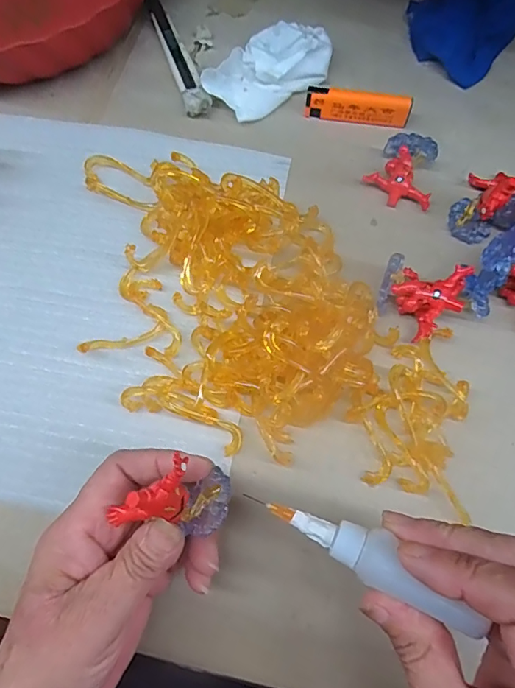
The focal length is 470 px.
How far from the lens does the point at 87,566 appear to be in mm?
210

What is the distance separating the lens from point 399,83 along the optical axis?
1.290ft

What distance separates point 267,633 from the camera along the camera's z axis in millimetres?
263

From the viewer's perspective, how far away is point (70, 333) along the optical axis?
308 millimetres

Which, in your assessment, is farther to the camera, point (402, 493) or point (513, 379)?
point (513, 379)

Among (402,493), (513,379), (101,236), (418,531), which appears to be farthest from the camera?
(101,236)

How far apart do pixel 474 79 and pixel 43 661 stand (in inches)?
18.81

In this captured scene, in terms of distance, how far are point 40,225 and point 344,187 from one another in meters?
0.23

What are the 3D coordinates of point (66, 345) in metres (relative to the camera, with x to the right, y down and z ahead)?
(-0.123, 0.001, 0.305)

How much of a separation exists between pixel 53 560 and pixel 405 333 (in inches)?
9.35

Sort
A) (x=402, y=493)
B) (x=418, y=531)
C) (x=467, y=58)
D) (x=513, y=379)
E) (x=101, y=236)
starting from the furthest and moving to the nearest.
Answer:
(x=467, y=58) → (x=101, y=236) → (x=513, y=379) → (x=402, y=493) → (x=418, y=531)

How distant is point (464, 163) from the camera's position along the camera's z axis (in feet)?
1.20

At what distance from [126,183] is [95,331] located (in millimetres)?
116

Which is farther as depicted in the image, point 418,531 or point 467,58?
point 467,58

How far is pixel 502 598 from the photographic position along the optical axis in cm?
15.6

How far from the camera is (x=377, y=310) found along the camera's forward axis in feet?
1.00

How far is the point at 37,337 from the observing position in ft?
1.01

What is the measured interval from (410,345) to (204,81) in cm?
25.3

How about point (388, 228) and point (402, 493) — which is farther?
point (388, 228)

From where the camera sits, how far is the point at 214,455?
0.29m

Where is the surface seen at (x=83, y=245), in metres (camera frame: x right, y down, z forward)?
(-0.123, -0.070, 0.336)

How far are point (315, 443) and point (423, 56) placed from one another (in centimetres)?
33.7

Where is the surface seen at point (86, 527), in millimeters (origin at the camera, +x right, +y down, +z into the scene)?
(-77, 83, 214)
